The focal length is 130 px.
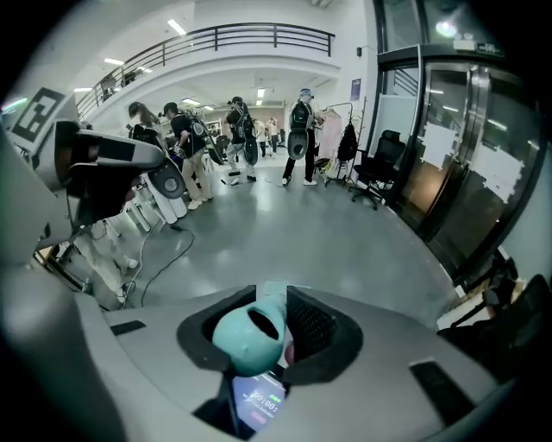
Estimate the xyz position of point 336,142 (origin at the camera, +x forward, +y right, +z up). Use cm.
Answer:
(208.3, 113.2, 146.4)

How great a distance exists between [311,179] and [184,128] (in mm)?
2102

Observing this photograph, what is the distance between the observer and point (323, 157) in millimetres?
2426

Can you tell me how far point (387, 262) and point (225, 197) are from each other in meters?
2.243

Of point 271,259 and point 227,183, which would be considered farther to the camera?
point 227,183

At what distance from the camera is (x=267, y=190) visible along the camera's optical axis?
212.3 cm

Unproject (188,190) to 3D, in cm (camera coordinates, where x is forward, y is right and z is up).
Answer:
(156.9, -119.8, 41.6)

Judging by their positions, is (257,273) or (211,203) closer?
(257,273)

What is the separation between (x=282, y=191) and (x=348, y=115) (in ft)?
6.055

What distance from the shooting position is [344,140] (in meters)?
1.736

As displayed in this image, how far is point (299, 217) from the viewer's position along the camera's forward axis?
5.088 feet

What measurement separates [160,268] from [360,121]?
3388mm

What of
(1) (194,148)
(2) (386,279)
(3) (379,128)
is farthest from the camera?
(3) (379,128)

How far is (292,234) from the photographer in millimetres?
1343

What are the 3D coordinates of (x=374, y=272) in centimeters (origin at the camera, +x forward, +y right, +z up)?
(95.7, 88.3, -46.2)

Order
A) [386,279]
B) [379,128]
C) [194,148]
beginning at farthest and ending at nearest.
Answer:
[379,128], [194,148], [386,279]

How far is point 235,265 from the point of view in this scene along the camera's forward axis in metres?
1.046

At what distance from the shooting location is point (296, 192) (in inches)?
82.06

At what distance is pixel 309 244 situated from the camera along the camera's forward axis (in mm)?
1232

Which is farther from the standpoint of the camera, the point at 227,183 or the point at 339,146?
the point at 227,183

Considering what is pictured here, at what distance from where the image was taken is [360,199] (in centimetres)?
196.3

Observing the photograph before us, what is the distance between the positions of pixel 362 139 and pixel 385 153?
526 mm

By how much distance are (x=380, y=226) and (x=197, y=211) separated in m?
2.477
